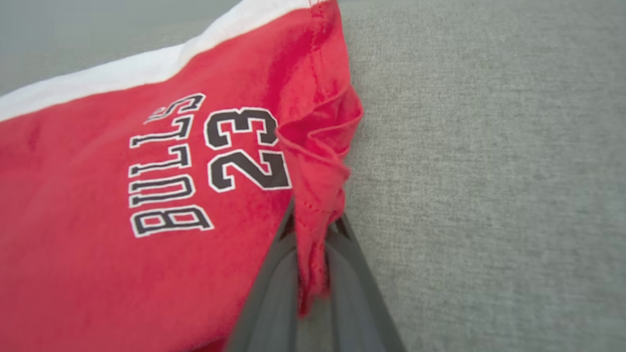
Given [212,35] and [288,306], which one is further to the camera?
[212,35]

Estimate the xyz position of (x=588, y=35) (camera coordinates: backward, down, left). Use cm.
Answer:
(-12.9, -6.8, -13.3)

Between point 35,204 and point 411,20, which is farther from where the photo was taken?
point 411,20

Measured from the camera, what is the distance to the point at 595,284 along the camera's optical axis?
0.264ft

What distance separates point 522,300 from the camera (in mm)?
82

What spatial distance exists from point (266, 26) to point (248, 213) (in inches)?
3.83

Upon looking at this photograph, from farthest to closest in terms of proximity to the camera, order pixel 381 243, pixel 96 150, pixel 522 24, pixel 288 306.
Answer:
1. pixel 522 24
2. pixel 96 150
3. pixel 381 243
4. pixel 288 306

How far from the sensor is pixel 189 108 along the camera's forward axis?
118mm

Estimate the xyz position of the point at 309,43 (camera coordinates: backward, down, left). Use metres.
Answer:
(-0.130, -0.063, 0.002)

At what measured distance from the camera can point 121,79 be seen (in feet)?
0.491

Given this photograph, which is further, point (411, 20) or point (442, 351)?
point (411, 20)

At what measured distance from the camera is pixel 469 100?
0.395 ft

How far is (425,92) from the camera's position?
12.7 cm

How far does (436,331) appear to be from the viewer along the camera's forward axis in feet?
0.269

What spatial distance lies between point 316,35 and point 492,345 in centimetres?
13.7

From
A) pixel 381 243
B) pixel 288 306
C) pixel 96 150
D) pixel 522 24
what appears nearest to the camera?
pixel 288 306

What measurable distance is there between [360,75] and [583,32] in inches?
4.31

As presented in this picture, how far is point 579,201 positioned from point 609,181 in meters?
0.014

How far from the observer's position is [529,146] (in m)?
0.105

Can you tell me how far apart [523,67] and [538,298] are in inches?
3.94

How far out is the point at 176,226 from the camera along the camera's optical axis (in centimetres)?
9.6

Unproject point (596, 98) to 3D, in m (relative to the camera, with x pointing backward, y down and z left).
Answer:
(-0.110, -0.032, -0.116)

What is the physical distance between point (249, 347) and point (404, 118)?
0.104 meters
